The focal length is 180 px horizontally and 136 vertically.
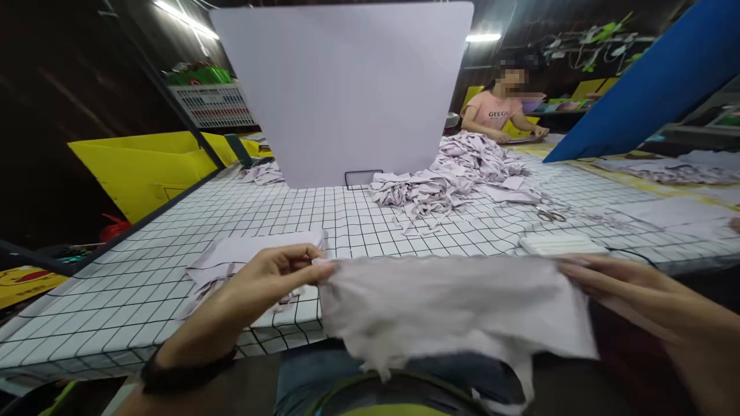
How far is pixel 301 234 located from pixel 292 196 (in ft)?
0.944

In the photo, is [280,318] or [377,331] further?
[280,318]

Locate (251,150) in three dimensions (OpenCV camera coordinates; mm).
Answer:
(-815, -559, 1317)

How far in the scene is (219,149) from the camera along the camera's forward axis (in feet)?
3.320

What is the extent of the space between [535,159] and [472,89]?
3431 millimetres

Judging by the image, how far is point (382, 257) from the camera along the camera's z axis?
0.685 feet

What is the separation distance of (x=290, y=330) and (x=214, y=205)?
2.128 feet

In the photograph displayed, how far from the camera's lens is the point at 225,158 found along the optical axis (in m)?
1.055

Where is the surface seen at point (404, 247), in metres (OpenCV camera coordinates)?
(0.102, 0.129, 0.454)

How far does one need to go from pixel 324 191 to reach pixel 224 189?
46.8 cm

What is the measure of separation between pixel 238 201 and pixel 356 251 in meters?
0.568

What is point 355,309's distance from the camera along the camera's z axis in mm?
207

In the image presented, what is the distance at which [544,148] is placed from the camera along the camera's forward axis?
3.448ft

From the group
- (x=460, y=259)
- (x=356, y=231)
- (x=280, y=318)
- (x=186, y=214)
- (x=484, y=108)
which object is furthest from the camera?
(x=484, y=108)

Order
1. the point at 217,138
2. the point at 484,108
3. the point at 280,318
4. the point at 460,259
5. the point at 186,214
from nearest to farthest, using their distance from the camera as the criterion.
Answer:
1. the point at 460,259
2. the point at 280,318
3. the point at 186,214
4. the point at 217,138
5. the point at 484,108

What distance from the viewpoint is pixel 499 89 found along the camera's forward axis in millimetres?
1131

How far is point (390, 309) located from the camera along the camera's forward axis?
205 millimetres

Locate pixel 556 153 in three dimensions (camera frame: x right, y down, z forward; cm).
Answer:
(85.6, -32.9, 80.6)

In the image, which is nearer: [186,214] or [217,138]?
[186,214]

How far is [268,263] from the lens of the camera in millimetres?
187

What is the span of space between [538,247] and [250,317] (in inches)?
21.87

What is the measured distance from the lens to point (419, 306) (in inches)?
7.98
